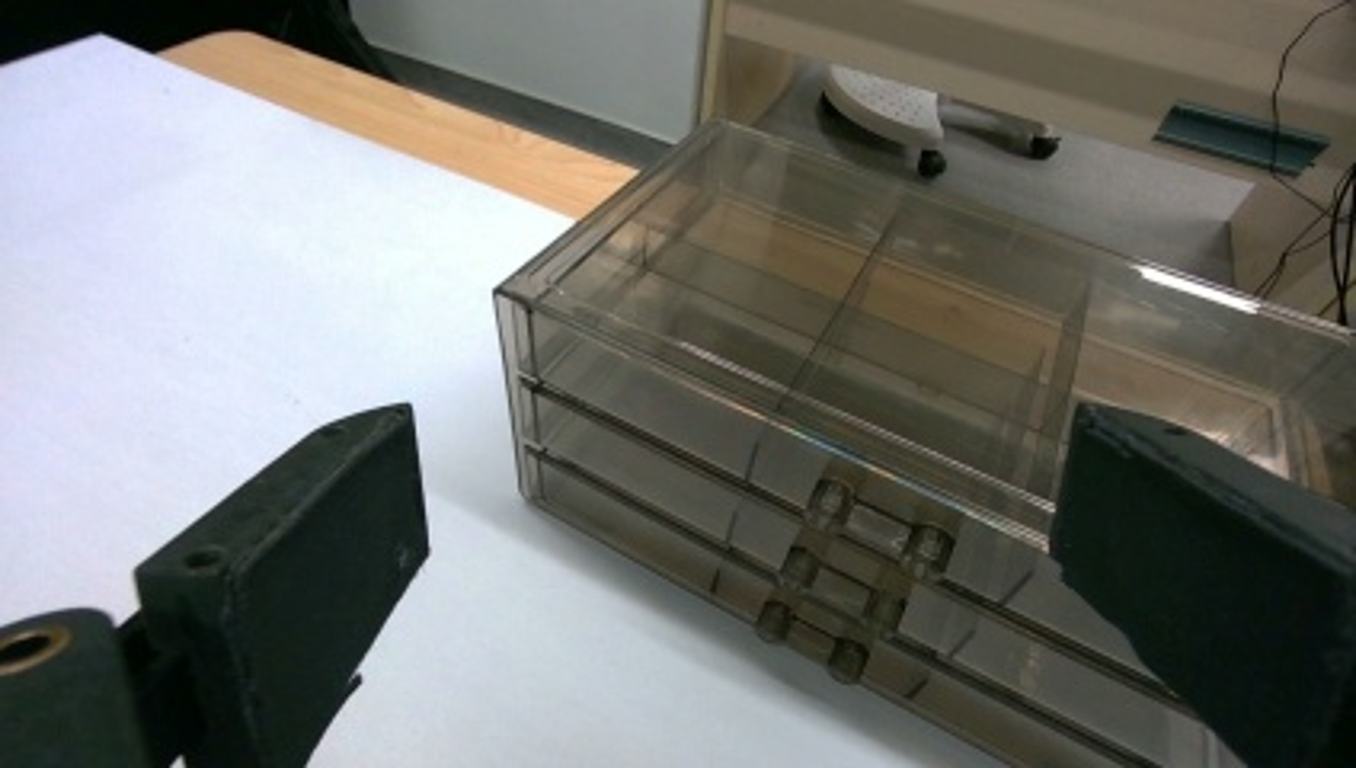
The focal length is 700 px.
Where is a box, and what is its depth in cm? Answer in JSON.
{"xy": [746, 411], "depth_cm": 17.3}
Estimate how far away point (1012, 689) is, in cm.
19.0
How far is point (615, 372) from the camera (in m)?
0.19
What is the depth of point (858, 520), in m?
0.17
